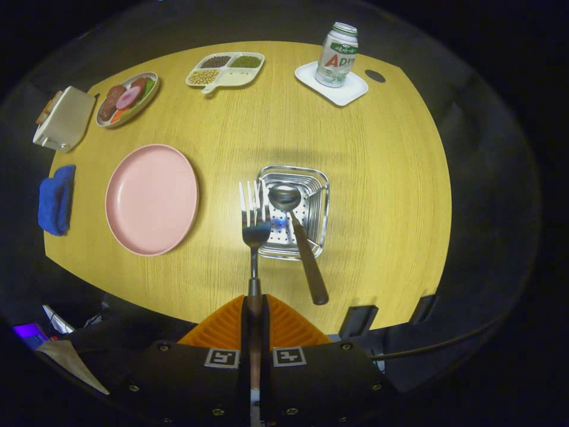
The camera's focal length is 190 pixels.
the point at (x=310, y=336) further from lens than the wooden table near (x=376, y=178)
True or false?
Answer: False.
How far back from the lens is the point at (x=199, y=162), in centimeters?
Answer: 29.5 cm.
Find the depth of the pink plate near (x=151, y=199). Measure in centimeters.
Answer: 28.1 cm.
Quick one: depth of the point at (x=131, y=166), in centimeters?
Answer: 27.6 cm.
Range to the point at (x=318, y=252), in centimeters?
Answer: 27.9 cm.
